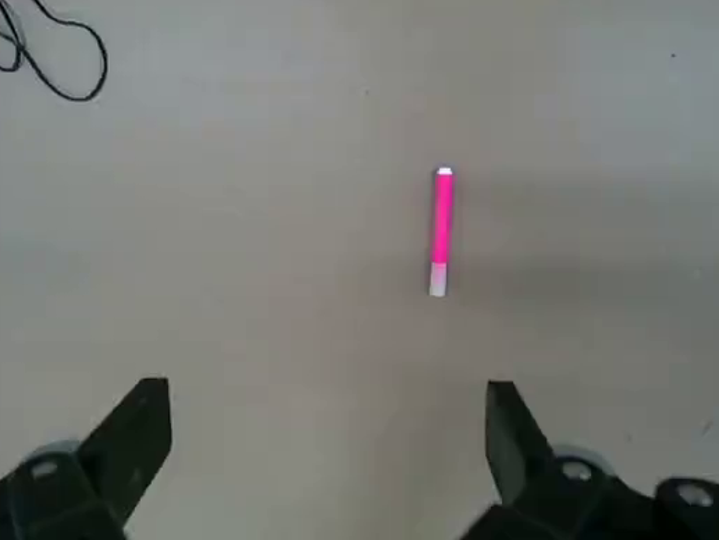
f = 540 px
What planar move lines the claw up with the small pink marker pen at (x=445, y=174), no forward motion?
right 8.6 centimetres, up 4.1 centimetres
How far ahead of the fingertips, in the direction they point, is the small pink marker pen at (x=445, y=174)?
approx. 38.5 centimetres
